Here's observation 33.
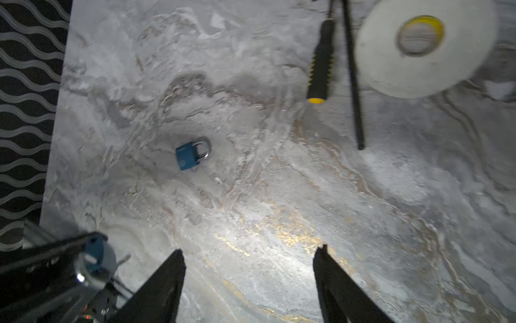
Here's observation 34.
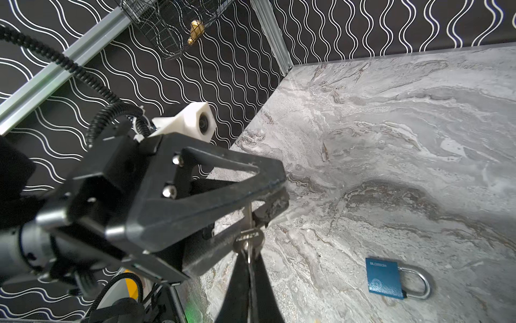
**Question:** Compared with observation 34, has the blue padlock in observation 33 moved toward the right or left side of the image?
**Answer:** Left.

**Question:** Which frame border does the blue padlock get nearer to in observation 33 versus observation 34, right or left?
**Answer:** Left.

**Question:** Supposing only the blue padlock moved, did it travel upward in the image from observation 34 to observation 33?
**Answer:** Yes.

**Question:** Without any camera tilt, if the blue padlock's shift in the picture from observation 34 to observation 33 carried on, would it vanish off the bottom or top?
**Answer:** Top.

